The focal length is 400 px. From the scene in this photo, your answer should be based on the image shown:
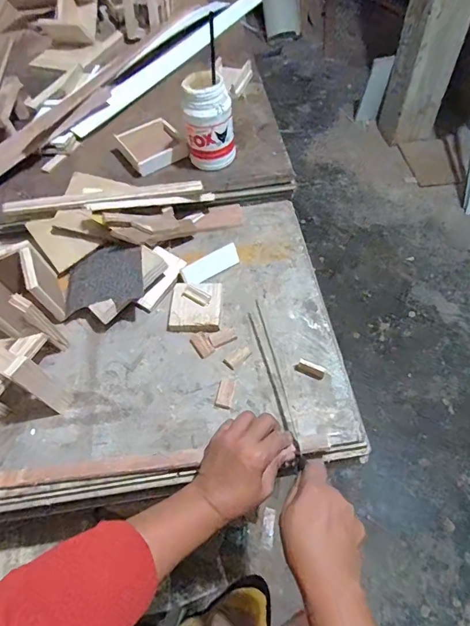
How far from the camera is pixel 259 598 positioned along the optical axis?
739mm

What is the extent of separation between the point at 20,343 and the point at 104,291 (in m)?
0.13

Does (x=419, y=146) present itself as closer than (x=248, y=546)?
No

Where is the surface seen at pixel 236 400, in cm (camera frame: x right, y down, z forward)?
(0.2, 11.3, 52.4)

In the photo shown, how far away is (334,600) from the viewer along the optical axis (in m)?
0.35

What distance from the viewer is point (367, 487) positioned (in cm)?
124.3

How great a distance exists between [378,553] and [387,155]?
1851mm

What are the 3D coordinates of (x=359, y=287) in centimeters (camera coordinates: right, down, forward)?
(50.7, -10.4, 164.4)

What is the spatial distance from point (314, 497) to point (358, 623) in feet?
0.35

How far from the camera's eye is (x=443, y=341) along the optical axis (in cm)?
149.0

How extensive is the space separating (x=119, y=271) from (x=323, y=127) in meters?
2.12

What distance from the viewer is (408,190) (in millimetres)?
1963

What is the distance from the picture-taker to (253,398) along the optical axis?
20.72 inches

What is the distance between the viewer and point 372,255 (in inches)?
69.44

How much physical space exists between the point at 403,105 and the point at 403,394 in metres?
1.45

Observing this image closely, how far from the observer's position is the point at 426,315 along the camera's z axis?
5.117 feet

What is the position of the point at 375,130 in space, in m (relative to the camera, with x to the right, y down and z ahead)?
(0.779, -1.016, 2.247)

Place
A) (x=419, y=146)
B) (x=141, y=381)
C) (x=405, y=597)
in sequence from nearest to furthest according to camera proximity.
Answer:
(x=141, y=381)
(x=405, y=597)
(x=419, y=146)

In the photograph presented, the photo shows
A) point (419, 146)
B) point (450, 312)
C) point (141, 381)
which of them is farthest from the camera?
point (419, 146)

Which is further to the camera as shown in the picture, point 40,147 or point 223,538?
point 223,538

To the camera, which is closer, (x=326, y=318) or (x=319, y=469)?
(x=319, y=469)

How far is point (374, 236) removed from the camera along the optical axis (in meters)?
1.82

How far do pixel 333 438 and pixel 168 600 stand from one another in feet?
2.81
